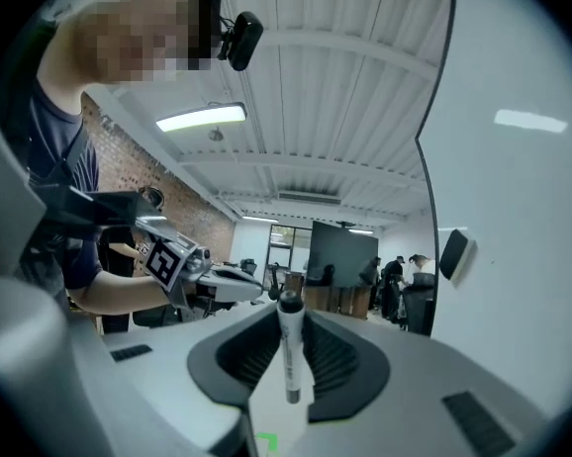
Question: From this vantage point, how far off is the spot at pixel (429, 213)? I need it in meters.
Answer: 2.963 meters.

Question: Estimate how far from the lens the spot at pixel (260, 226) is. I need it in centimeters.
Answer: 470.2 centimeters.

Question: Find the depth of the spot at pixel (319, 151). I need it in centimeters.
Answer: 219.3 centimeters.

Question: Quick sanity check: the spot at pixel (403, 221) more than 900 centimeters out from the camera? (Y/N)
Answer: N.

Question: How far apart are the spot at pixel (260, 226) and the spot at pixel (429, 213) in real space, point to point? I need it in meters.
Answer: 4.880 meters.

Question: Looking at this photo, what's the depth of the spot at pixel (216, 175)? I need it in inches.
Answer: 127.9 inches.

